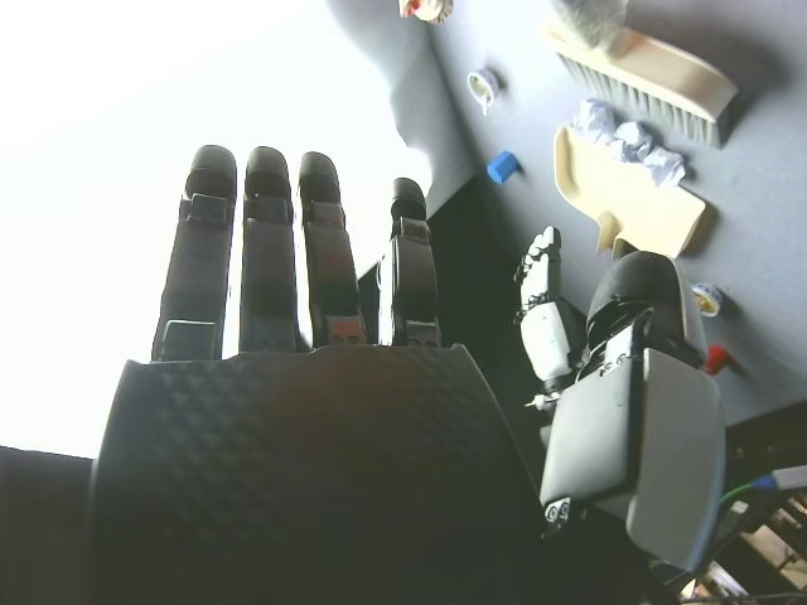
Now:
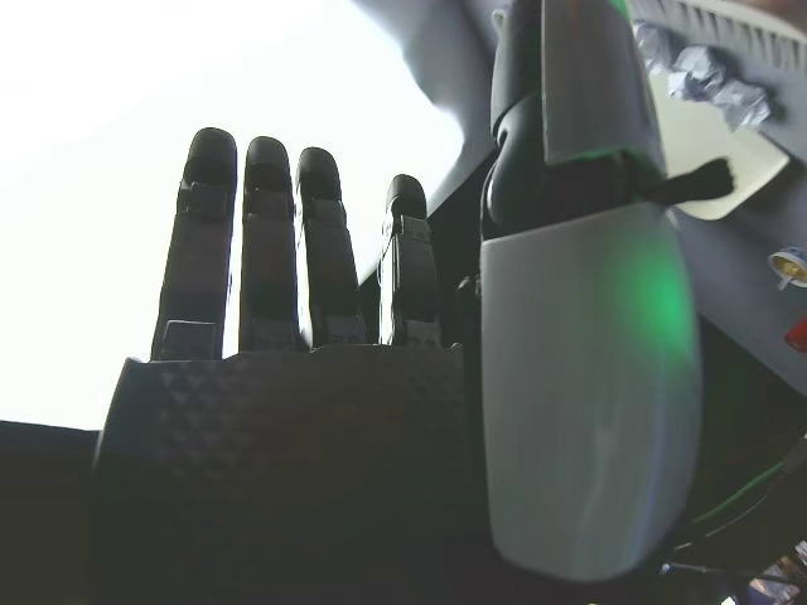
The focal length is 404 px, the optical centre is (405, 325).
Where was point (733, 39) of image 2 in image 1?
[660, 115]
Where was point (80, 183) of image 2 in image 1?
[68, 179]
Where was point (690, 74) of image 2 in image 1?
[625, 142]
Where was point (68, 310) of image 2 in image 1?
[29, 307]
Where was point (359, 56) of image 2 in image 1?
[349, 97]
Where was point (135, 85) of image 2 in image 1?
[141, 94]
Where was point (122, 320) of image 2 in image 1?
[84, 323]
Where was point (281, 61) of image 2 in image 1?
[280, 91]
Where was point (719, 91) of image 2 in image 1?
[647, 155]
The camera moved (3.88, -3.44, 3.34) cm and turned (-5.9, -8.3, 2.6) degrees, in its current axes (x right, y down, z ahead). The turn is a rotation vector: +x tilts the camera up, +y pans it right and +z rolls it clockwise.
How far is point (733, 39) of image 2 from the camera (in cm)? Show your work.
Same point in image 1: (660, 115)
Lens distortion: too large to triangulate
Estimated depth ≈ 23.6 cm
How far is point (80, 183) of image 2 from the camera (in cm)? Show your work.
Same point in image 1: (68, 179)
Lens distortion: too large to triangulate
Estimated depth ≈ 41.0 cm
